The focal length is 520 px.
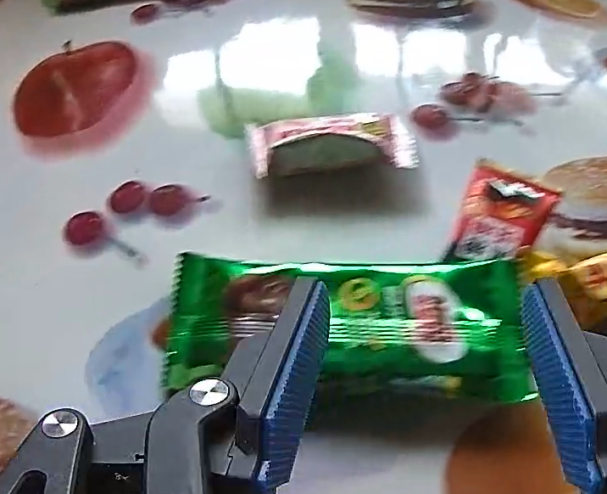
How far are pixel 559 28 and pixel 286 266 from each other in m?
0.243

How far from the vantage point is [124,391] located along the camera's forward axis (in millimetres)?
182

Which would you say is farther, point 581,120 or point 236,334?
point 581,120

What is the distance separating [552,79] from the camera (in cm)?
25.8

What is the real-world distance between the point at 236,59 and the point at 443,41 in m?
0.121

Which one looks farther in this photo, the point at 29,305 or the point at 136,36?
the point at 136,36

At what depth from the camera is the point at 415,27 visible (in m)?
0.288

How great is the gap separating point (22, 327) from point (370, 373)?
0.471 feet

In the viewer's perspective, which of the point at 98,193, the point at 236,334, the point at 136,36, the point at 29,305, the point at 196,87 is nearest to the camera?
the point at 236,334

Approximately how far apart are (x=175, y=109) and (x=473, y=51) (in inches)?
6.71

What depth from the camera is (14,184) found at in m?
0.237

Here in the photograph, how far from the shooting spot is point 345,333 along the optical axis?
17.3 centimetres

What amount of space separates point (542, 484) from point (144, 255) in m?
0.174

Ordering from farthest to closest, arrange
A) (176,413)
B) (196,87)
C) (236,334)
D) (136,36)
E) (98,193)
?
(136,36) > (196,87) > (98,193) > (236,334) > (176,413)

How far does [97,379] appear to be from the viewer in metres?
0.185

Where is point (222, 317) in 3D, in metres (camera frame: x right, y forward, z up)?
(-0.029, 0.184, -0.025)

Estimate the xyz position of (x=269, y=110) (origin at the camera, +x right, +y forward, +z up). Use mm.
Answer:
(-18, 253, 66)

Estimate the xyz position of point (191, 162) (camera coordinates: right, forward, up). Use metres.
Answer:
(-0.053, 0.238, 0.037)

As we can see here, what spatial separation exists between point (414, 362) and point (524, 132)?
0.139 metres

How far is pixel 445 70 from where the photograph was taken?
10.42 inches

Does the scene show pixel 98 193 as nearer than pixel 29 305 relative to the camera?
No

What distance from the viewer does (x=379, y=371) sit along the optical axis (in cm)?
16.5

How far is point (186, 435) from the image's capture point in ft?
0.254
